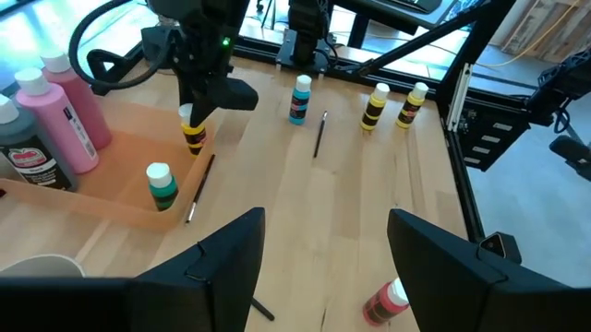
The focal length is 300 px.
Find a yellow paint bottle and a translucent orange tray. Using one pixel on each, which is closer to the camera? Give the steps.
Yellow paint bottle: at (416, 100), depth ≈ 61.1 cm
Translucent orange tray: at (152, 147), depth ≈ 52.3 cm
Depths: 52.3 < 61.1
Closer to the camera: translucent orange tray
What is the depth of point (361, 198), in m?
0.52
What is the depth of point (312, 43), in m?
0.70
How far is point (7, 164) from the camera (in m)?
0.40
